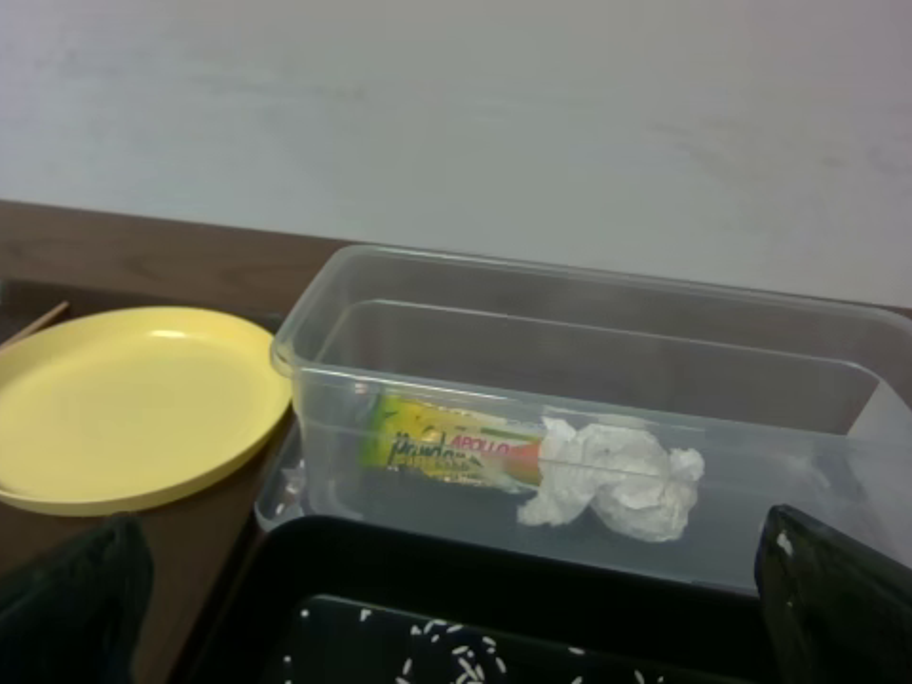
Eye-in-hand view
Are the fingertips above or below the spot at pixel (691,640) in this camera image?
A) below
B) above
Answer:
B)
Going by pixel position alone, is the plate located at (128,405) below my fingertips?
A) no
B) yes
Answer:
A)
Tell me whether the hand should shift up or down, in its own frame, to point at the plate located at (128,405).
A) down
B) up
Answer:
A)
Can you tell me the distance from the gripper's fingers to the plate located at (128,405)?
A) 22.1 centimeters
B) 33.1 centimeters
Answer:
B)
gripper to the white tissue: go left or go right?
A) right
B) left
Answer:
A)
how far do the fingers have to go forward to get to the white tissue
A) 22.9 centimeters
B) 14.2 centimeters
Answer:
B)
